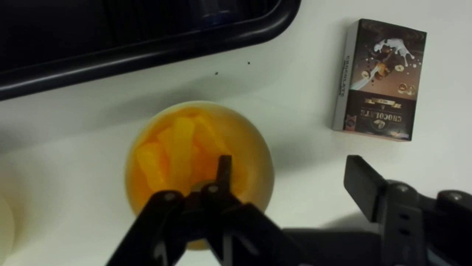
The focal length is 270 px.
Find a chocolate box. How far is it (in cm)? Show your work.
Location: (383, 81)
Edges: (371, 135), (389, 23)
Apparent size = sqrt((389 - 371)^2 + (135 - 23)^2) = 113 px
Real size ≈ 7.7 cm
Distance from the camera = focal length * real size / apparent size = 270 * 7.7 / 113 = 18.4 cm
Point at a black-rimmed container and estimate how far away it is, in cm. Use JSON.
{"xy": [206, 48], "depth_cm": 15.7}
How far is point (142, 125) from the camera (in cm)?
18.5
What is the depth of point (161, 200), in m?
0.111
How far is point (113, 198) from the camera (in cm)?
18.5
